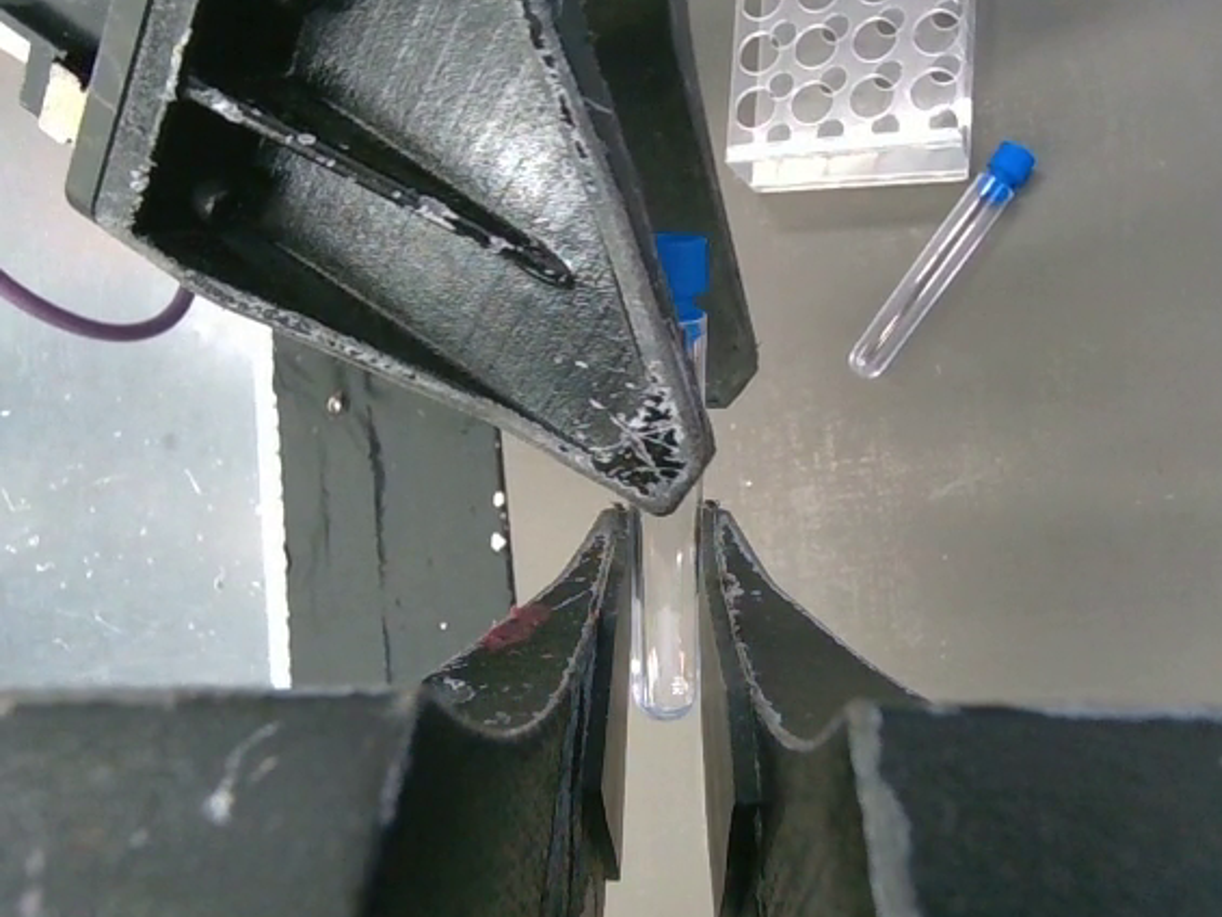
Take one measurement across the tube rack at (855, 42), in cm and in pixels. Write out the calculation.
Actual size ≈ 7.7 cm
Edge pixels: (734, 35), (971, 45)
Apparent size = √((971 − 734)² + (45 − 35)²) = 237 px
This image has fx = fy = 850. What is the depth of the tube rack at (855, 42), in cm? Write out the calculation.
Distance = focal length × actual size / apparent size = 850 × 7.7 / 237 = 27.6 cm
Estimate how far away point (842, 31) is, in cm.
26.9
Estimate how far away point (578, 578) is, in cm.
10.9
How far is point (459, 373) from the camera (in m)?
0.117
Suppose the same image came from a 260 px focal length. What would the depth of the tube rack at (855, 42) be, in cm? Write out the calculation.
Distance = focal length × actual size / apparent size = 260 × 7.7 / 237 = 8.4 cm
